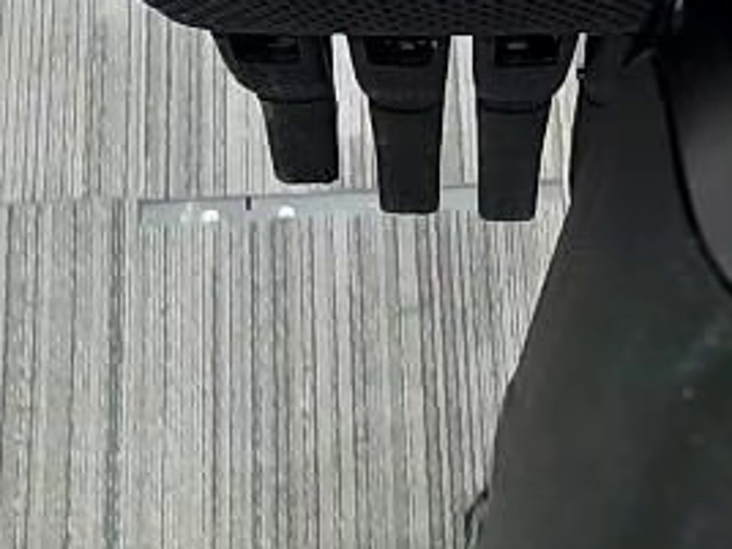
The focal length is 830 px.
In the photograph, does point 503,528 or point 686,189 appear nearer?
point 686,189

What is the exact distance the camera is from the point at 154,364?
599 mm

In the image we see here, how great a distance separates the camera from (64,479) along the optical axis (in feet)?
1.957

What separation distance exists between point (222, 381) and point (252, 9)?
52.7cm

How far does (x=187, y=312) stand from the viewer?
60.1 centimetres

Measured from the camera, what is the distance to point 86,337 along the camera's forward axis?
1.993 ft

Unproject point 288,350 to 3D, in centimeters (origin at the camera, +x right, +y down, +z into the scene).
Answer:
(-5.0, 5.0, 58.9)

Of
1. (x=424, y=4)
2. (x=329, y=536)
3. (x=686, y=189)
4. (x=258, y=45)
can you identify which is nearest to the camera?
(x=686, y=189)

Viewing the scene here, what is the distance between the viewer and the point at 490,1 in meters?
0.070

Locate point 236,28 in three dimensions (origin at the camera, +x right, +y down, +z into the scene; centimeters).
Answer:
(-1.4, -2.7, 9.0)

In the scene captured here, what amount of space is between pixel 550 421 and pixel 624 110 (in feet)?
0.088

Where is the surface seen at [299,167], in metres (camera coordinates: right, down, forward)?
(-0.013, -0.022, 0.170)

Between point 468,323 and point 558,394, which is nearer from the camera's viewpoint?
point 558,394

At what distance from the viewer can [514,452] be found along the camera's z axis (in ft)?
0.257

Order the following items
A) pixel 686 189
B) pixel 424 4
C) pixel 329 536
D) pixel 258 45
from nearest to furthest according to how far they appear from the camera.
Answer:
pixel 686 189, pixel 424 4, pixel 258 45, pixel 329 536

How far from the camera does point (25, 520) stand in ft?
1.956

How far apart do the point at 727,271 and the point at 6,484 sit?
619 mm

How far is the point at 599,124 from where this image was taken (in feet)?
0.203

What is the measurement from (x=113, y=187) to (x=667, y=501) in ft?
1.961

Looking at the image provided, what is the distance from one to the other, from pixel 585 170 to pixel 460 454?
0.521 m

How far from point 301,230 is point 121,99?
166mm

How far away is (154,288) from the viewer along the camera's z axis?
606mm

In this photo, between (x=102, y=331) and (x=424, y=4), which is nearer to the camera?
(x=424, y=4)
